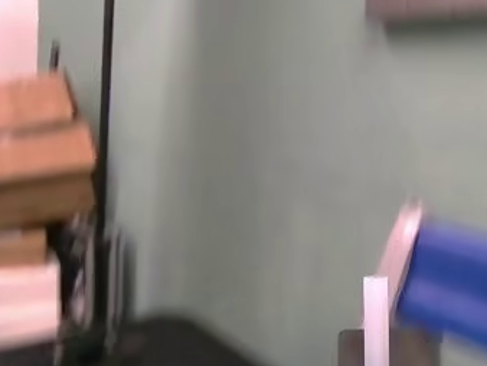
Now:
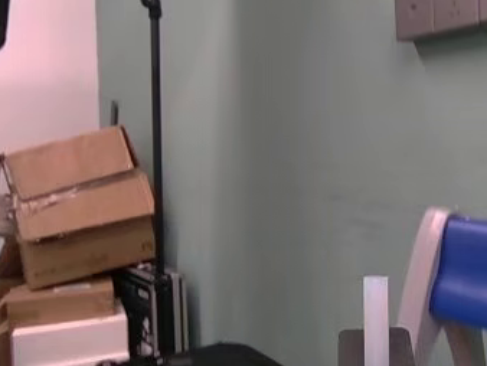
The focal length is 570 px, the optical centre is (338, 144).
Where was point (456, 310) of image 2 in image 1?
[426, 313]
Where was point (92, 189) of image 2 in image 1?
[28, 138]
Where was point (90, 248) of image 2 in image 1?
[22, 198]
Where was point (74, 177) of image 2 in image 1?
[8, 123]
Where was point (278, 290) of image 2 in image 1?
[221, 255]
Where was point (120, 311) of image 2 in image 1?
[52, 263]
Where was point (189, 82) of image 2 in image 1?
[140, 34]
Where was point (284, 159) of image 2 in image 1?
[237, 124]
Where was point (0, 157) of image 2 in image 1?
out of view
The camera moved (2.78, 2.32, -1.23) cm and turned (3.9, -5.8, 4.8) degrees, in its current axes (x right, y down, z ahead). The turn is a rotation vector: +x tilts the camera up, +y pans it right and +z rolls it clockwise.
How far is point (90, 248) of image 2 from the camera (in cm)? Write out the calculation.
In image 1: (22, 198)
Lens distortion: small
Without the rotation = (22, 198) rotated by (-3.9, 5.8, -4.8) degrees = (98, 257)
Shift in y = 257 − 248 = 9 px, too small to triangulate
Depth by eye ≈ 174.9 cm
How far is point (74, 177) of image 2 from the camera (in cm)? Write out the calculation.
In image 1: (8, 123)
Lens distortion: small
Without the rotation = (8, 123) rotated by (-3.9, 5.8, -4.8) degrees = (82, 186)
Shift in y = 186 − 177 = 9 px, too small to triangulate
Depth by eye ≈ 173.9 cm
